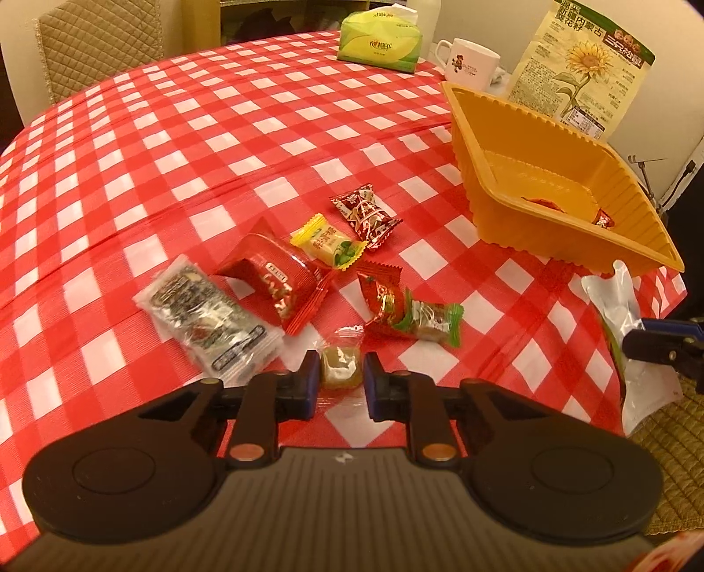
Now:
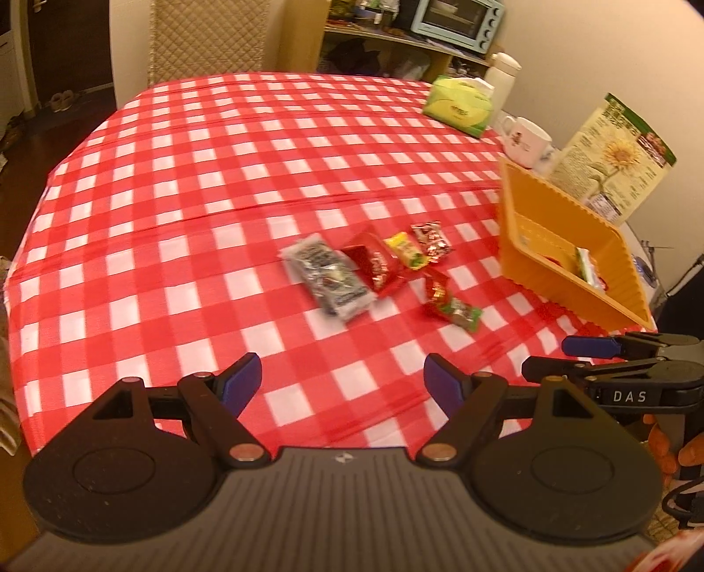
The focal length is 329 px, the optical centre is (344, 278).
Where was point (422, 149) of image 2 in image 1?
[340, 97]
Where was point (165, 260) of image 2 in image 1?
[22, 344]
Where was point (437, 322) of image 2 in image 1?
[394, 346]
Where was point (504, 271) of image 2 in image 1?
[482, 233]
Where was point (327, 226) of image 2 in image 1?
[205, 236]
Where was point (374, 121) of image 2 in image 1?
[275, 80]
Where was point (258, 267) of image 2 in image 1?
[116, 328]
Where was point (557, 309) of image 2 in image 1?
[564, 270]
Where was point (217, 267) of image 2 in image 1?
[72, 340]
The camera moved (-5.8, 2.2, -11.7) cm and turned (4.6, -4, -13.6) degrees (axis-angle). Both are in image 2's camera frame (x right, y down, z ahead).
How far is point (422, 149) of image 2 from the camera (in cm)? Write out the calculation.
Match in image 1: (340, 97)
Lens distortion: too large to triangulate
Depth by eye ~ 51.4 cm
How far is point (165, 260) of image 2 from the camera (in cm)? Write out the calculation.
Match in image 1: (22, 344)
Lens distortion: too large to triangulate
Depth by eye ~ 27.6 cm
